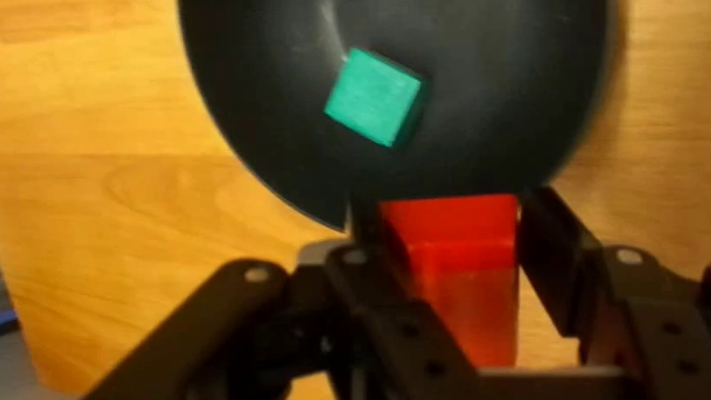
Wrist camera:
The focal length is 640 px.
Q: From the camera, how far is the black bowl @ 480,20 (m)? Round it. Digits only.
A: 0.27
Q: Which is nearer in depth, the red-orange cube @ 466,247 or the green cube @ 375,98?
A: red-orange cube
Q: Who's farther from the camera here, the point at 596,155 or the point at 527,300?
A: point at 527,300
Q: Find the depth of the point at 246,240. In m, please. Round it. Digits only.
A: 0.40
Q: depth of the point at 306,1
In m, please. Round it. Digits only.
A: 0.30
